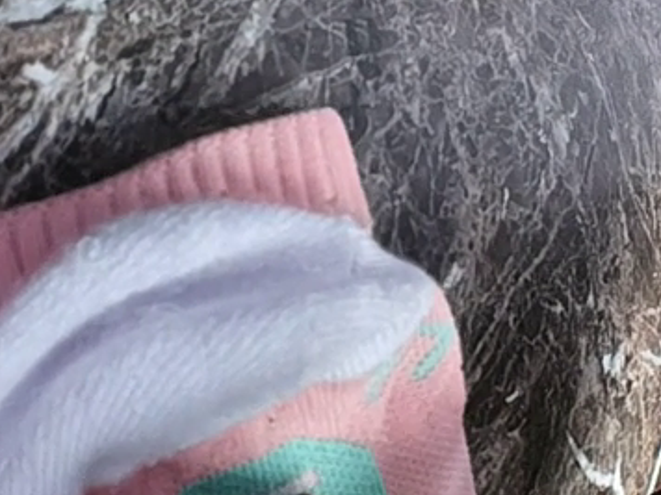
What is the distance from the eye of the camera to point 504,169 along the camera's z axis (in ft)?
0.532

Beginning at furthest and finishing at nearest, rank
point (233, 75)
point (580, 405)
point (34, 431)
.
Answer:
point (580, 405) → point (233, 75) → point (34, 431)

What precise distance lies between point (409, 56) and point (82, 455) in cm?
10.9

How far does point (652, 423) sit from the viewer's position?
0.227 metres

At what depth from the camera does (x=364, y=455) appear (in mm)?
107

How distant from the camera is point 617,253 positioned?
8.09 inches

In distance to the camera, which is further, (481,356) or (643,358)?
(643,358)

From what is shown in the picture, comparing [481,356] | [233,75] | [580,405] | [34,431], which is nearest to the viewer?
[34,431]

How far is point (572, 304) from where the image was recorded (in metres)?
0.184

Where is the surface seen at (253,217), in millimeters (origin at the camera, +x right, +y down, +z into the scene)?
(-11, -4, 94)

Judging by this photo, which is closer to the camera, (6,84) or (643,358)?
(6,84)

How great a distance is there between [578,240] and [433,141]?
7.1 centimetres

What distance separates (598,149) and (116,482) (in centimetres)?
18.1

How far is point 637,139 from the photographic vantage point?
0.738 ft

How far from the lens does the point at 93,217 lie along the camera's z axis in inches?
3.46

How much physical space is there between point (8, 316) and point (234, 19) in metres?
0.067

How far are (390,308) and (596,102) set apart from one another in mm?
142

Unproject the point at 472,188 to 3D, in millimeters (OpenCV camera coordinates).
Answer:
(35, -14, 153)

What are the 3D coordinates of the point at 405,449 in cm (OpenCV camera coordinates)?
(1.4, 3.7, 11.3)

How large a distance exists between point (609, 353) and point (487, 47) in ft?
0.360

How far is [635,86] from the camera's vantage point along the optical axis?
9.05 inches

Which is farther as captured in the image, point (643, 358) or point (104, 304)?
point (643, 358)

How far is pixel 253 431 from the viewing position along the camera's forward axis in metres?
0.091
